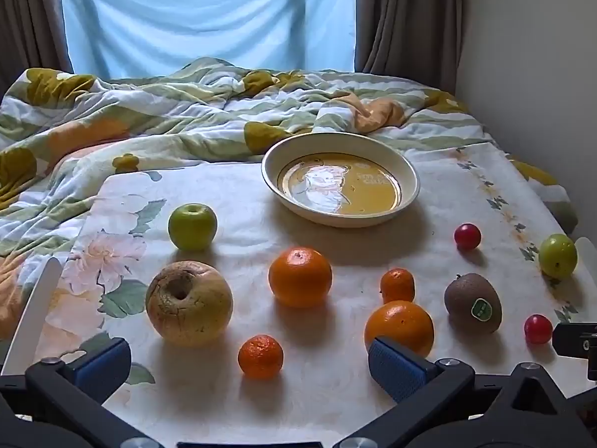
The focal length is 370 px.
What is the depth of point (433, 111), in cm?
105.6
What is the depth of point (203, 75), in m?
1.250
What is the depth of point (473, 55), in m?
1.101
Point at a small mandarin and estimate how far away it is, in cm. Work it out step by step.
Location: (259, 356)
Edge pixels: (260, 334), (260, 380)
Size in the image = 380 - 334 = 46 px
True size ≈ 3.6 cm
Depth = focal length × true size / size in the image = 370 × 3.6 / 46 = 29.0 cm
